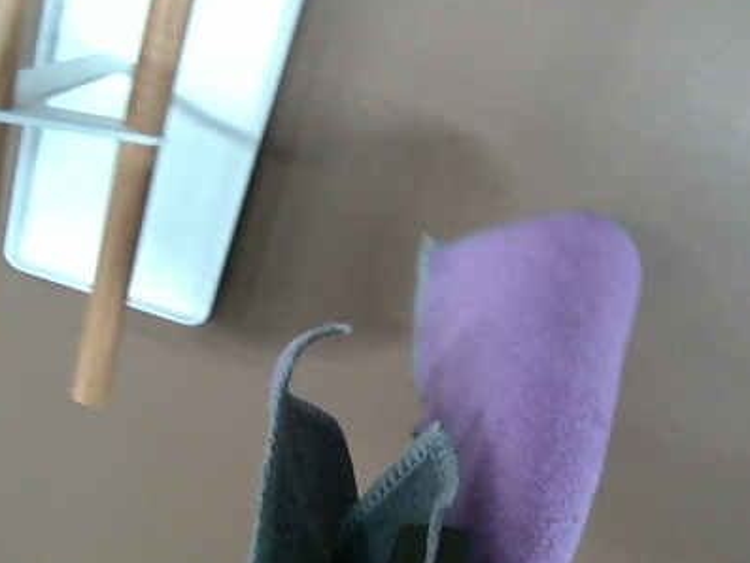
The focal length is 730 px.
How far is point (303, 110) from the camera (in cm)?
35.9
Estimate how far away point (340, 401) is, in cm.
42.8
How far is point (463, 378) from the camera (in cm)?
19.9
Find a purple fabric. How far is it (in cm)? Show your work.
Pixel: (526, 307)
Endpoints: (424, 398), (609, 437)
Apparent size = √((609 - 424)² + (437 - 398)²) = 189 px
Actual size ≈ 5.3 cm
Depth = focal length · actual size / apparent size = 730 · 5.3 / 189 = 20.5 cm
